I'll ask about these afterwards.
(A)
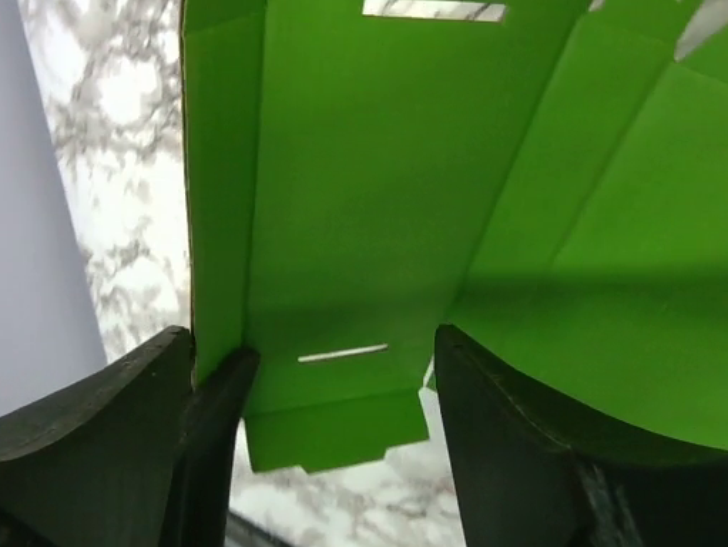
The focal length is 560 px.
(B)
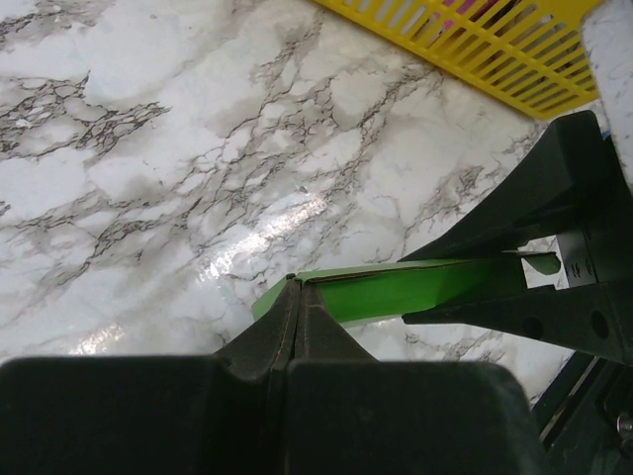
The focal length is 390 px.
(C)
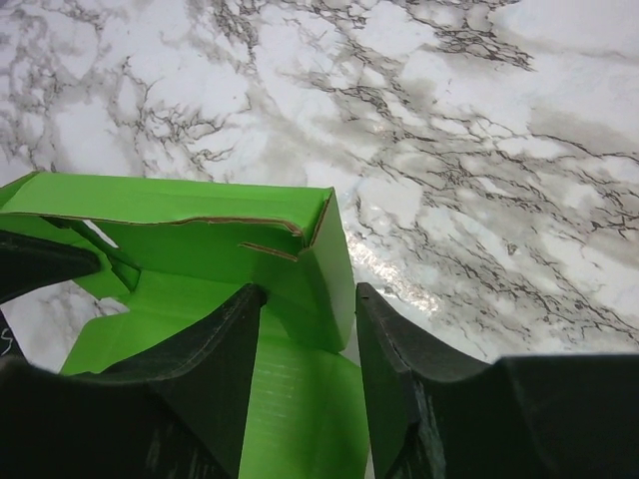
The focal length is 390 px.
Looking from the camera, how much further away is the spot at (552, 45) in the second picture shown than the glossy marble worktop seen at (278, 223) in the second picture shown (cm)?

5.2 cm

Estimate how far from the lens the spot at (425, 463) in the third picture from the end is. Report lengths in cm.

28.6 cm

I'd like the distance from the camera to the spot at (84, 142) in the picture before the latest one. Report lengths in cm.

26.0 cm

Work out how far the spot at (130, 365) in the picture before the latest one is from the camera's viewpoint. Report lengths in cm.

3.3 cm

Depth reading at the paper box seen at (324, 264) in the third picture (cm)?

12.7 cm

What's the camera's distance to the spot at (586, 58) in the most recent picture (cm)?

23.3 cm

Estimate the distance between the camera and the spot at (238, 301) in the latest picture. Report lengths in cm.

12.6 cm

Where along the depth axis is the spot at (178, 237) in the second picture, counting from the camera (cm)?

26.8 cm

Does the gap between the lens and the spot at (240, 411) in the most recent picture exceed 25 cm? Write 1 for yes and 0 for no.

0

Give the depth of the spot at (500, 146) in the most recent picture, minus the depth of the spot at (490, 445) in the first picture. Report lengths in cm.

13.3 cm

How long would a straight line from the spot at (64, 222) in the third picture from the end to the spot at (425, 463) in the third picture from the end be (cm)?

51.4 cm

